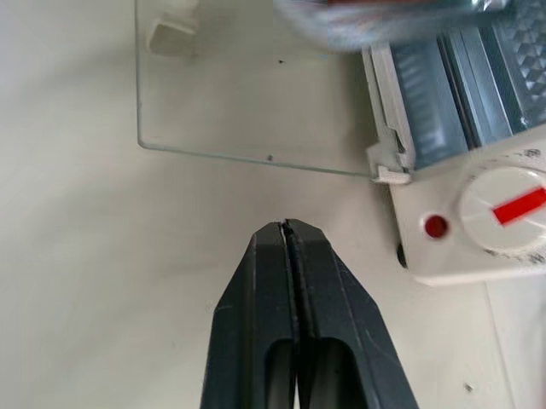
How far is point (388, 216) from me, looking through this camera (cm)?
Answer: 23.1 centimetres.
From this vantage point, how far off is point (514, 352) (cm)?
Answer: 27.1 centimetres.
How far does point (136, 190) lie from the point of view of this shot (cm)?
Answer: 14.5 centimetres.
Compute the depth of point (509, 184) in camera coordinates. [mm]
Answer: 158 millimetres.
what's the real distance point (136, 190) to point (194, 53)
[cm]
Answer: 8.4 centimetres.
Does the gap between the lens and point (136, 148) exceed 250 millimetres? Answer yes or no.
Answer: No.
